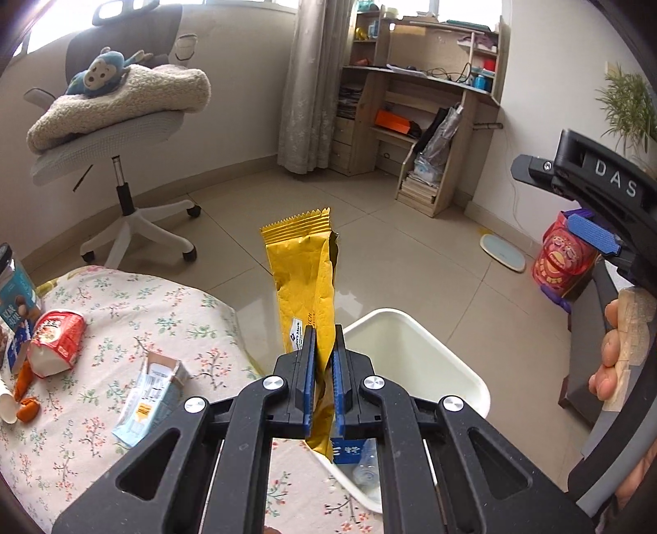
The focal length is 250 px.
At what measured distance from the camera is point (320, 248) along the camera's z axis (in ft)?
0.38

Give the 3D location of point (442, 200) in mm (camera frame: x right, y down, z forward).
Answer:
(628, -378, 1202)

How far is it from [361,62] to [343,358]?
1.87 m

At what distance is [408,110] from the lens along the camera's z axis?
1.29 metres

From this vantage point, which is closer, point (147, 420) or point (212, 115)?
point (147, 420)

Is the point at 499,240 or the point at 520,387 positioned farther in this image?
the point at 499,240

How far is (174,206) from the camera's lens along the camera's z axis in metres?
0.89

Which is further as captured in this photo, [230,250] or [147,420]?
[230,250]

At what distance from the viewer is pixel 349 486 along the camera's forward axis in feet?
0.59

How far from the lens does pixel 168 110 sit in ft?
1.48

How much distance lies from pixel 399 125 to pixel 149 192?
1.44 meters

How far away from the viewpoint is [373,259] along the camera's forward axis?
89.8cm

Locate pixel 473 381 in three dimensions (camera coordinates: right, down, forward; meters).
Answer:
(0.205, 0.149, 0.278)

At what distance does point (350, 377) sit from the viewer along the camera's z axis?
0.274ft

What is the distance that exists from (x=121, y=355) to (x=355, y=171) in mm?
1568

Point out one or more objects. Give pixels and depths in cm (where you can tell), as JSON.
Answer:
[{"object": "white rectangular plastic waste bin", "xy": [415, 349], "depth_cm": 35.4}, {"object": "floral-cloth tabletop", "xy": [102, 410]}, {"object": "long yellow foil snack wrapper", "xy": [305, 283], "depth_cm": 12.1}, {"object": "red-and-white tipped-over cup", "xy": [56, 343]}]

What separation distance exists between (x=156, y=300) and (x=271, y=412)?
1.198ft

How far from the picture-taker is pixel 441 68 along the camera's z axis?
96.5 cm
